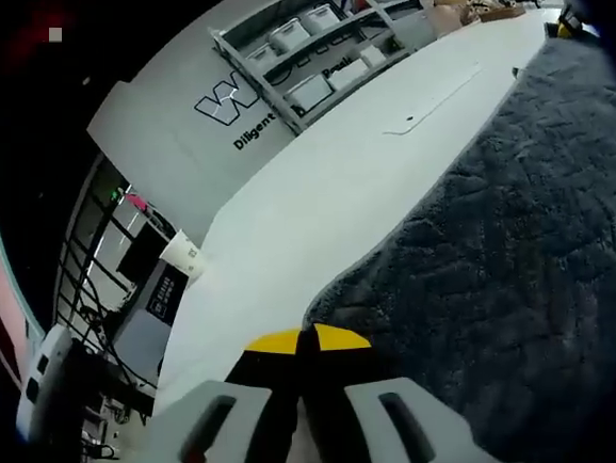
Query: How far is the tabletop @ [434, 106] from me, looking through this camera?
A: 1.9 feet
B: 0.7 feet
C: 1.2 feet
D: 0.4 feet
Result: B: 0.7 feet
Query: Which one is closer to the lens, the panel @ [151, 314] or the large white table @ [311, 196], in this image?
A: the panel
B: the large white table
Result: B: the large white table
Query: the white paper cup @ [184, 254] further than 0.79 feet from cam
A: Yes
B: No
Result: A: Yes
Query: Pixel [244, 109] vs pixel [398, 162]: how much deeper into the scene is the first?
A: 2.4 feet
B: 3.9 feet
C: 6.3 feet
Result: C: 6.3 feet
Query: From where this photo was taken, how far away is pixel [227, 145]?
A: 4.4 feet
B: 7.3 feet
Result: B: 7.3 feet
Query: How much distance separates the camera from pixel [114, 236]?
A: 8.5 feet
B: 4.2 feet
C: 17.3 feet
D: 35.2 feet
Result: A: 8.5 feet
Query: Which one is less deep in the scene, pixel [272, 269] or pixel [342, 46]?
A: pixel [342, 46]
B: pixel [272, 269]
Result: B: pixel [272, 269]
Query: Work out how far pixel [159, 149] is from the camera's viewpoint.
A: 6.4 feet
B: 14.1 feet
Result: A: 6.4 feet
